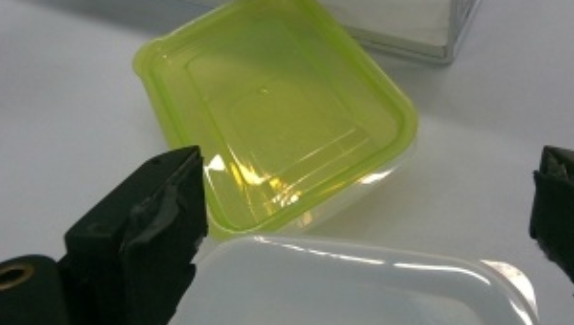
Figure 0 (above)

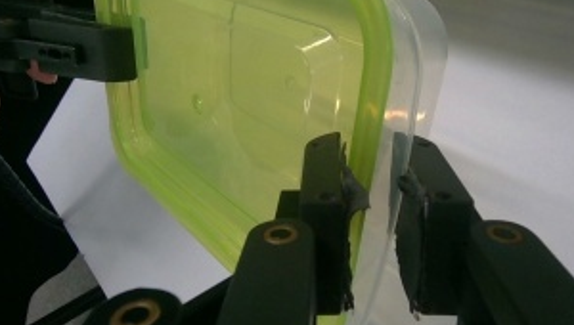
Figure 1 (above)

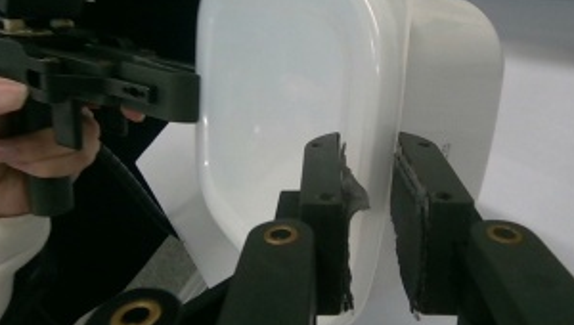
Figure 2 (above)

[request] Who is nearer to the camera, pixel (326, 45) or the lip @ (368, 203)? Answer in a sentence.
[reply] That would be the lip @ (368, 203).
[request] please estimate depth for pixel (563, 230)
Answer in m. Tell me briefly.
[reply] Somewhere near 0.190 metres.
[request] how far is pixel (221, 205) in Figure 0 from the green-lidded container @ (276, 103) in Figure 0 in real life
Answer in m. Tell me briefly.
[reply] About 0.060 metres.
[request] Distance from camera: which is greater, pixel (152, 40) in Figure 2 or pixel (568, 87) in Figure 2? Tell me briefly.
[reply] Pixel (152, 40) in Figure 2.
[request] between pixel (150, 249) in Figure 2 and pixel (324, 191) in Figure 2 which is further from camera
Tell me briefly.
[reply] Probably pixel (150, 249) in Figure 2.
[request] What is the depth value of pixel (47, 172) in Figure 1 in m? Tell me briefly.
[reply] 0.471 metres, roughly.
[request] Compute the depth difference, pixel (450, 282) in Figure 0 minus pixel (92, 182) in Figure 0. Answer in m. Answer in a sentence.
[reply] My estimate is -0.091 metres.
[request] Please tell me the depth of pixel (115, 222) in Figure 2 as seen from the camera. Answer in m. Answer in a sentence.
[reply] I'd say 1.328 metres.
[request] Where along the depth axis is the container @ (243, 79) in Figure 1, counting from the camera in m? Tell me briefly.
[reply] Depth: 0.167 metres.
